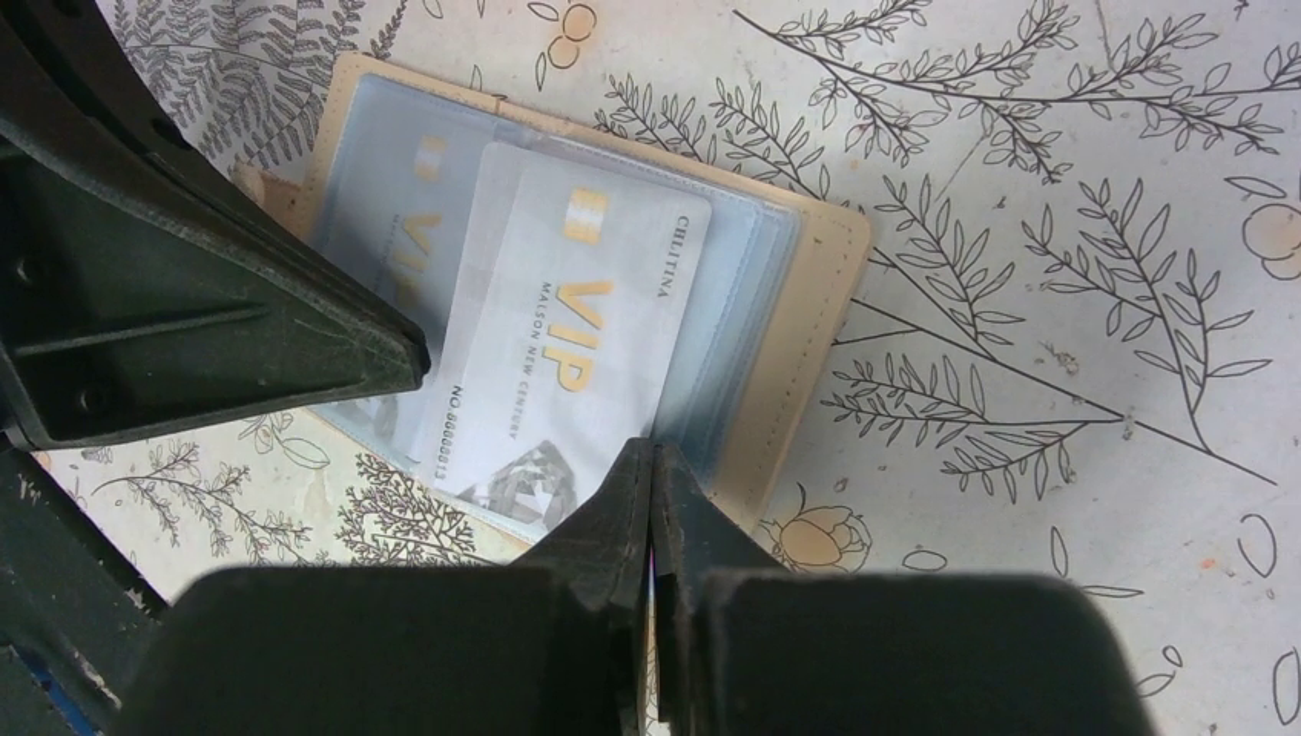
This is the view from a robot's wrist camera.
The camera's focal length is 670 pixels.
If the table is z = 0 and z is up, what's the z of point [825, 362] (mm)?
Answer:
~0 millimeters
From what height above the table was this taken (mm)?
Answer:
~147 millimeters
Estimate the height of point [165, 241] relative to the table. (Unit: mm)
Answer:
~57 millimeters
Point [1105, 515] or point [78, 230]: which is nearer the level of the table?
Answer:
point [1105, 515]
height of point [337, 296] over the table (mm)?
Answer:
~37 millimeters
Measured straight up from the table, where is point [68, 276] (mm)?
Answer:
~64 millimeters
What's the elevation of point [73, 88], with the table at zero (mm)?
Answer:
~64 millimeters
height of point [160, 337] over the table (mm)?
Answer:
~52 millimeters
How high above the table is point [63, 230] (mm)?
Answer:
~66 millimeters
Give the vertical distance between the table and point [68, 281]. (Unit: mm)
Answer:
~64 millimeters
